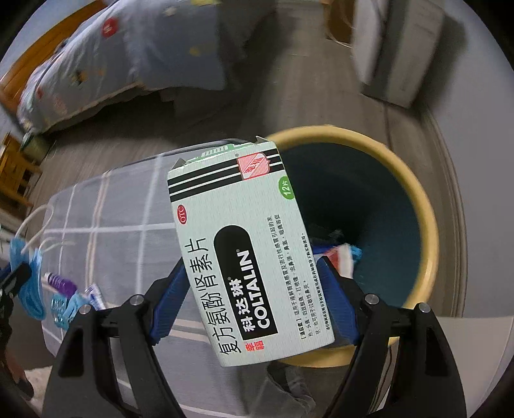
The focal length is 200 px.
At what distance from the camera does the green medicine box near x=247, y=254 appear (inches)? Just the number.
4.0
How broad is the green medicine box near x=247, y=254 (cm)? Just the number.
6.9
